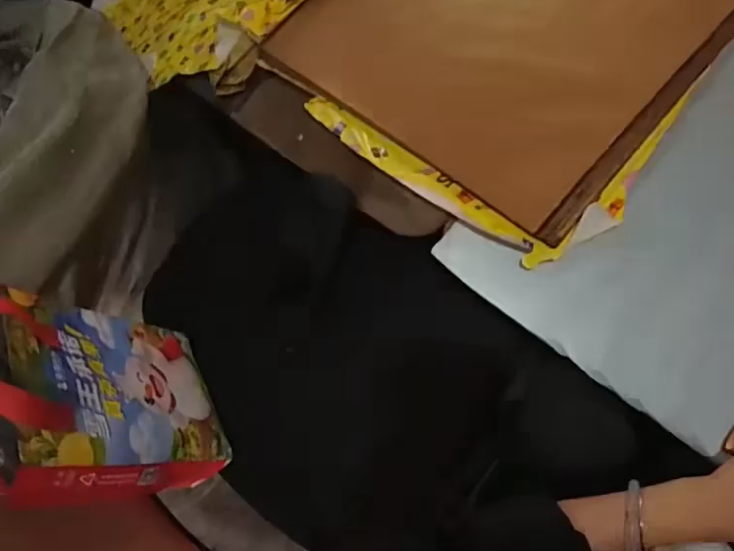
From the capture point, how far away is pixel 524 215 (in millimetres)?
540

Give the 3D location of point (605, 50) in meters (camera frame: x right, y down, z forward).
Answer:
(0.235, -0.239, 0.561)

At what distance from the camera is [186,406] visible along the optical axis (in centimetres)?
64.2

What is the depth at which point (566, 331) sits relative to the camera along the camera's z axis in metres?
0.506

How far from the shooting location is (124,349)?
0.626m

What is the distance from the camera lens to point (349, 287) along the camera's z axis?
2.167 feet

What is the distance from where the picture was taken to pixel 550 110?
567 millimetres

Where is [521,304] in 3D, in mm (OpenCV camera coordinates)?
(139, 26, 531)

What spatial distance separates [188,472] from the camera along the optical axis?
63.0cm

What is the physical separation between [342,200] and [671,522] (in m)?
0.459

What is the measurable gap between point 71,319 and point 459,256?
41.6 centimetres

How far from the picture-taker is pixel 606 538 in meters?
0.366

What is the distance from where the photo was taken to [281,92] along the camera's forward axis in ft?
2.457

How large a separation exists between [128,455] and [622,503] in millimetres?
457

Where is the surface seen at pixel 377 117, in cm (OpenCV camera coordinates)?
(0.6, -17.5, 66.2)
